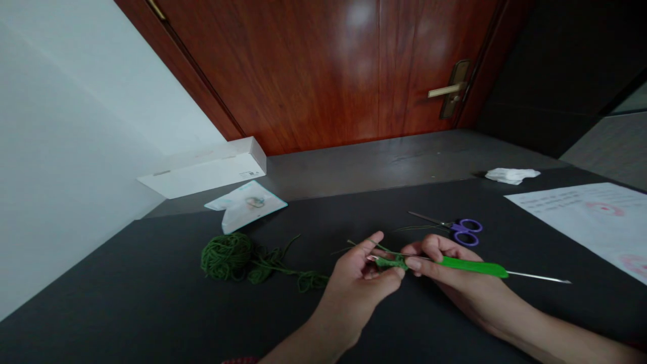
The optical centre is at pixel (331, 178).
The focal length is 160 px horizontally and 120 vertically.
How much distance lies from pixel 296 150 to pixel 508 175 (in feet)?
2.41

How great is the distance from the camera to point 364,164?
1.786 feet

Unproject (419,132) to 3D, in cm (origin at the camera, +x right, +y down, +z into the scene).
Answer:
(40.8, -28.5, 74.2)

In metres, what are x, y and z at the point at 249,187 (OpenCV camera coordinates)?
(-0.249, 0.033, 0.484)

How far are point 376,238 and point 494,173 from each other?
391 millimetres

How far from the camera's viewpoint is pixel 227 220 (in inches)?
15.59

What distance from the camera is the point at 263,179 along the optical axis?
59.5cm

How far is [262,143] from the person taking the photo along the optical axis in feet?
2.44

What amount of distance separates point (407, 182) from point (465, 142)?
14.42 inches

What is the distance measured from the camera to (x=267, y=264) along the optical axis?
28.5cm

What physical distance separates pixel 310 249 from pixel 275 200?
20.9 centimetres

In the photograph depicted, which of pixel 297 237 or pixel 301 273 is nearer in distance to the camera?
pixel 301 273

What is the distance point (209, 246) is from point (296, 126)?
0.61 meters

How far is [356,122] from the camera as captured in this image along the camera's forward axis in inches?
26.67

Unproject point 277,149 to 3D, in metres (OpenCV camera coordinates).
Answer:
(-0.266, -0.190, 0.781)

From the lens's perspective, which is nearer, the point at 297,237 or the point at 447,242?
the point at 447,242

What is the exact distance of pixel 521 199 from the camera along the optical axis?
1.103 feet

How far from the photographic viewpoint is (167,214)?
0.47 m

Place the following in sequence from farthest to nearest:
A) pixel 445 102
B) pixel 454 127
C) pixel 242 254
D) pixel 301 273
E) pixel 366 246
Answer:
pixel 454 127 > pixel 445 102 > pixel 242 254 > pixel 301 273 > pixel 366 246

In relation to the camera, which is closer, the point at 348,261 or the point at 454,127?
the point at 348,261

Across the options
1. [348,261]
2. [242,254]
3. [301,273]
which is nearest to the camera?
[348,261]

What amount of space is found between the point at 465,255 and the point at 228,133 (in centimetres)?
86.0

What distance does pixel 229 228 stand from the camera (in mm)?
376
